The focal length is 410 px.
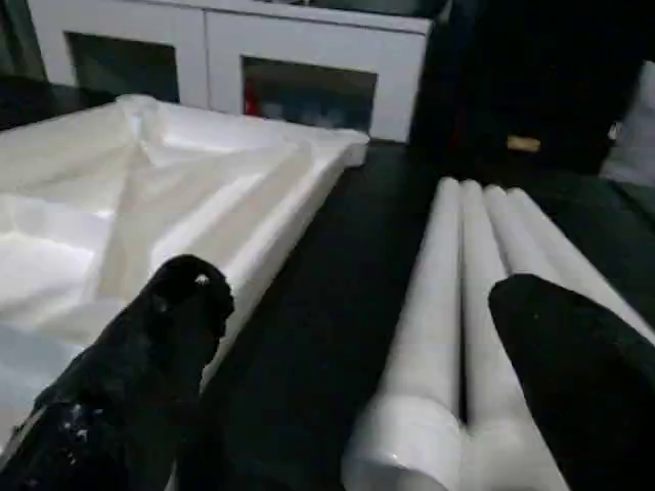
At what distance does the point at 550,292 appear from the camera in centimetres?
8.4

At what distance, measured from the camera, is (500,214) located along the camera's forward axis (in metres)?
0.45

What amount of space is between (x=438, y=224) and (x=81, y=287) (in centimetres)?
31.7

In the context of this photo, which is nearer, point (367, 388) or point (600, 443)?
point (600, 443)

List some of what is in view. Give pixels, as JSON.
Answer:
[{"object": "legs", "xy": [428, 348]}]

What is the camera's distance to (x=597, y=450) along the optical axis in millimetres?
67

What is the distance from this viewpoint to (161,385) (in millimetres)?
69

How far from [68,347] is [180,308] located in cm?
16.2

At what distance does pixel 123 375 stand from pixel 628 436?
0.08m

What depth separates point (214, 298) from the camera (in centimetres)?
9.1

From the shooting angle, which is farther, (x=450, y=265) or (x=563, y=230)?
(x=563, y=230)

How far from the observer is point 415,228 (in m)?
0.47

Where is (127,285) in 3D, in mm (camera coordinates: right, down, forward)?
(-142, 30, 297)

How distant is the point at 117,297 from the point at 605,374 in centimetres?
28.9

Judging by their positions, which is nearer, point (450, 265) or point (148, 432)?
point (148, 432)

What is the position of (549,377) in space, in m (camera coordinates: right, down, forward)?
(0.043, 0.026, 0.077)

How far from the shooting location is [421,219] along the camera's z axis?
498 millimetres

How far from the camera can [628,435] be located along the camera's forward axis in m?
0.06
